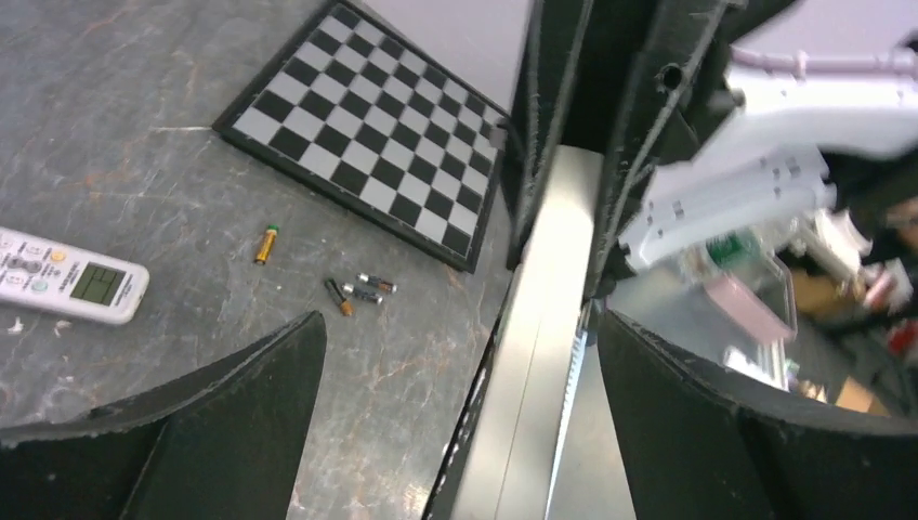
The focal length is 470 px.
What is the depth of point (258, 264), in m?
0.445
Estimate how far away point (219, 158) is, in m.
0.471
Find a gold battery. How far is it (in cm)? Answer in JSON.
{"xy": [265, 244], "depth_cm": 45.1}
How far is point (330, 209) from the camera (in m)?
0.515
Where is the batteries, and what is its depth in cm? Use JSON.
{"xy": [357, 290], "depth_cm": 48.1}
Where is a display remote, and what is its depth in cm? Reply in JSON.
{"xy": [67, 282], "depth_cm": 34.3}
